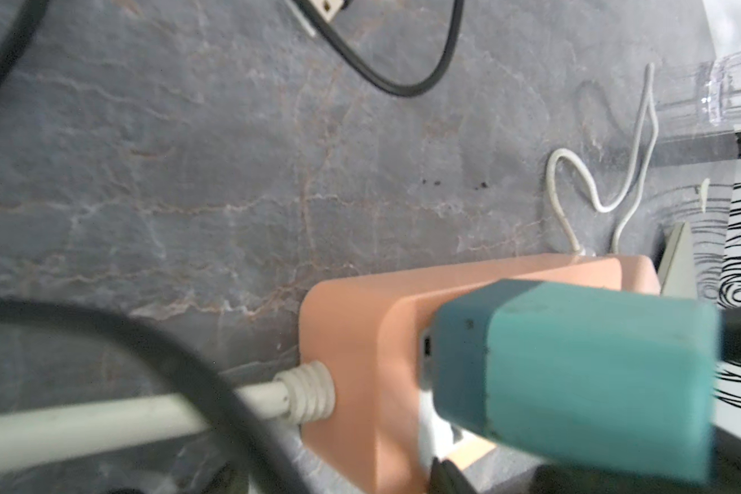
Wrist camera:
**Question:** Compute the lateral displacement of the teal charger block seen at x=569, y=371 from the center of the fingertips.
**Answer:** 4.1 centimeters to the right

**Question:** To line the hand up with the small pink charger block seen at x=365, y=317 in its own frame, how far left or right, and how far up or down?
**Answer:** 0.7 centimeters to the right and 3.8 centimeters up

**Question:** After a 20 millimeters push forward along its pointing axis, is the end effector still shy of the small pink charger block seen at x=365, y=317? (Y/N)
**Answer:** N

